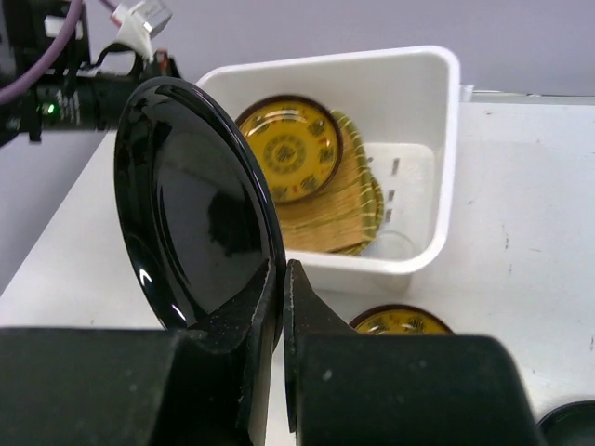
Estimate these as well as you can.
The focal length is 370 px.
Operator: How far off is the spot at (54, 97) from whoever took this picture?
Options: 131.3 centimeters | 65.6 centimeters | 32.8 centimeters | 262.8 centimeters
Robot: 32.8 centimeters
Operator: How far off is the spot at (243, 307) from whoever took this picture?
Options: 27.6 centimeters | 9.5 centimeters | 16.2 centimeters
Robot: 9.5 centimeters
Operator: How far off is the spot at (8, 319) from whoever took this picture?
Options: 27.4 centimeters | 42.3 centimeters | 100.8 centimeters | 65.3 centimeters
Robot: 65.3 centimeters
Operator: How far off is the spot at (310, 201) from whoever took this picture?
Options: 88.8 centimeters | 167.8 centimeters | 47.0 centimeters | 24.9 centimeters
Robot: 47.0 centimeters
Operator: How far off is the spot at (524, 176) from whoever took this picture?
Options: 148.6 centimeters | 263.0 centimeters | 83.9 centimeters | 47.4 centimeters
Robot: 47.4 centimeters
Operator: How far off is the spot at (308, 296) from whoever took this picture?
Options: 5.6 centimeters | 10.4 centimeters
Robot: 10.4 centimeters
